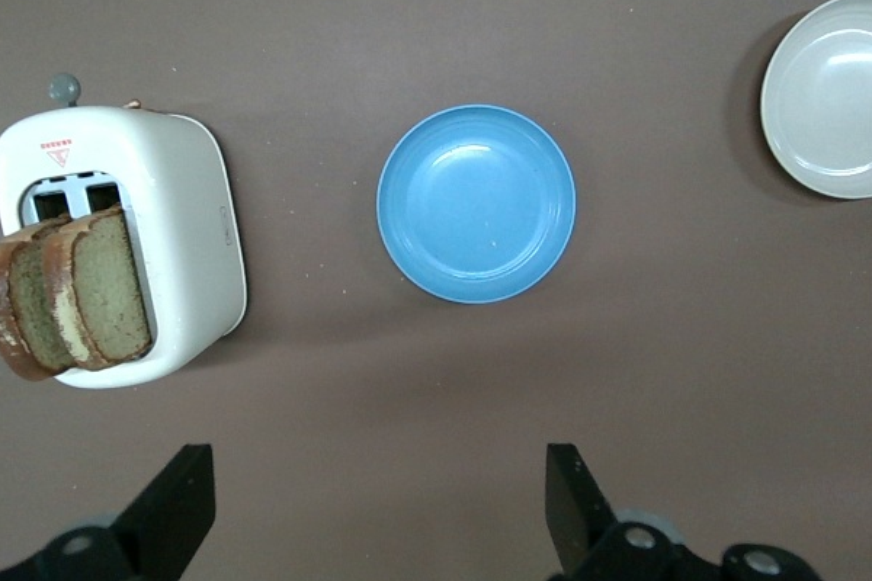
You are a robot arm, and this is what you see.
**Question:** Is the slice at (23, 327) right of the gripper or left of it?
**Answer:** left

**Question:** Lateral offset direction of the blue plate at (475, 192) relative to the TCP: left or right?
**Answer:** right

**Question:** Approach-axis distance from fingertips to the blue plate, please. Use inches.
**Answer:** roughly 16.5 inches

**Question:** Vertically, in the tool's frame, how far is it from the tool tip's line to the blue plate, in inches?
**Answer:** up by 3.0 inches

